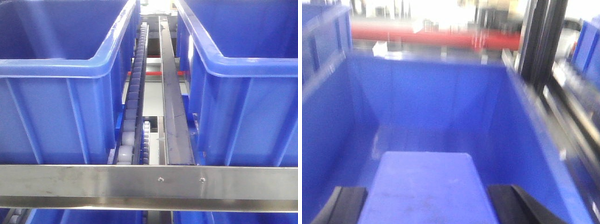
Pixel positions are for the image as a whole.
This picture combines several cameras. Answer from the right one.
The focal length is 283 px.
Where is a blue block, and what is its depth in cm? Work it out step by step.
Pixel: (427, 212)
Edges: (362, 213), (494, 213)
Apparent span = 494 - 362 = 132 px
Actual span ≈ 3.9 cm
Depth = focal length · actual span / apparent span = 283 · 3.9 / 132 = 8.4 cm
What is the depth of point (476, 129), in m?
0.655
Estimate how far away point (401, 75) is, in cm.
59.4
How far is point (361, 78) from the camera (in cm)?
59.8
